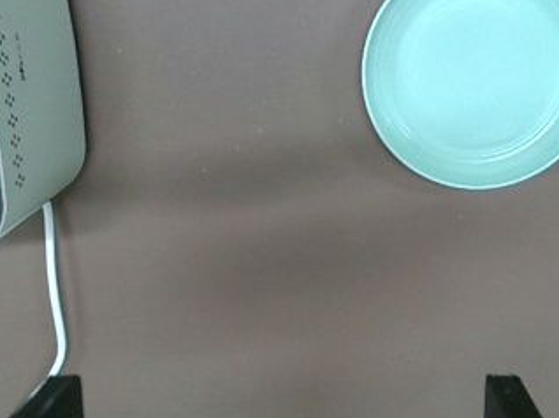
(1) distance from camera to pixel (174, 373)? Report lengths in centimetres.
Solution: About 66.3 cm
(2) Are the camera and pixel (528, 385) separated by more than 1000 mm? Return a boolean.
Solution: False
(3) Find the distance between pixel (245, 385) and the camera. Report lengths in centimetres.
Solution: About 66.3 cm
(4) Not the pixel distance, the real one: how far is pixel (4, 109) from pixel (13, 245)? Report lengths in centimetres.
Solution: About 22.7 cm
